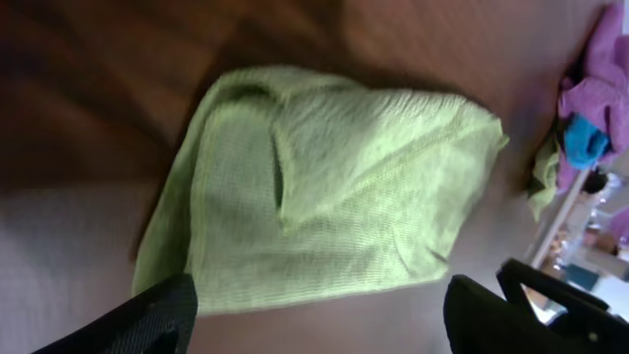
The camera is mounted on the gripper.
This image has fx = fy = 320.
1. How far away from the fingertips is the cloth at (328, 176)? A rough figure will do.
2 in
